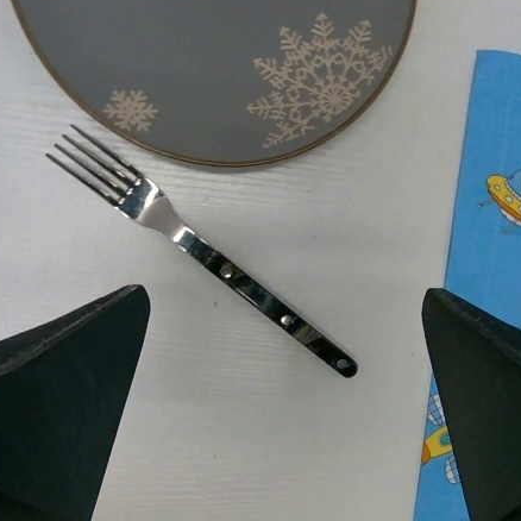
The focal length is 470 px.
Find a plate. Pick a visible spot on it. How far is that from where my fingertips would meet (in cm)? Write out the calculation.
Where the fingertips would meet: at (285, 295), depth ≈ 14.9 cm
Plate: at (212, 45), depth ≈ 25.4 cm
Ahead = object depth - fingertip depth = 25.4 - 14.9 = 10.5 cm
Right of the fingertips ≈ -4.4 cm
Down from the fingertips ≈ -12.5 cm
Distance = √(ahead² + right² + down²) = √(10.5² + (-4.4)² + (-12.5)²) = 16.9 cm
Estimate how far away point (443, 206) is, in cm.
29.5
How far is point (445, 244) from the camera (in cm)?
29.7
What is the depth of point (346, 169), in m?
0.281
